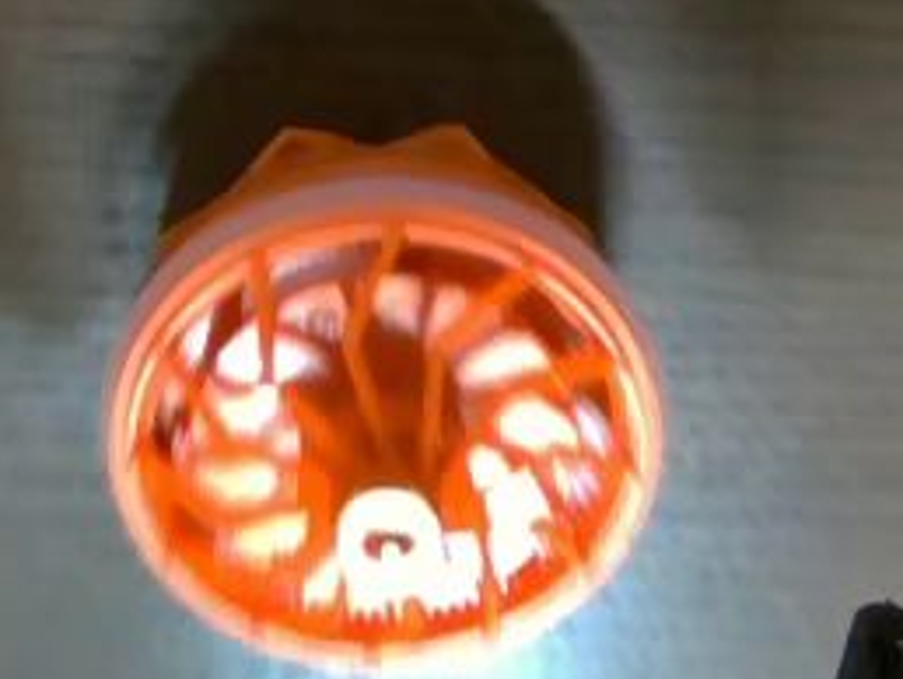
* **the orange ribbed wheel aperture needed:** 2.0 inches
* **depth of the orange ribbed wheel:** 3.9 inches
